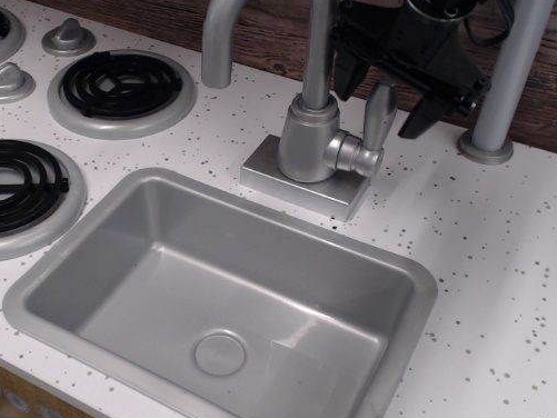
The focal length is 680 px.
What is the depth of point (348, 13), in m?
0.41
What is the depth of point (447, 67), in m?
0.40
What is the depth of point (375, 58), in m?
0.43
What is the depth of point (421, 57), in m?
0.40
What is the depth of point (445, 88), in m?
0.41
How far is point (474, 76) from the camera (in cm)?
40.1
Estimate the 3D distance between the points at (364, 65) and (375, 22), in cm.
4.6
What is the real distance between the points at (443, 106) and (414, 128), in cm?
3.4
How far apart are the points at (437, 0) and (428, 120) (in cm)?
9.0
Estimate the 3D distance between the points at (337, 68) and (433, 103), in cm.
6.7
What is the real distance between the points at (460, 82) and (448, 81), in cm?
0.7
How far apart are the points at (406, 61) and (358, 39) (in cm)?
3.7
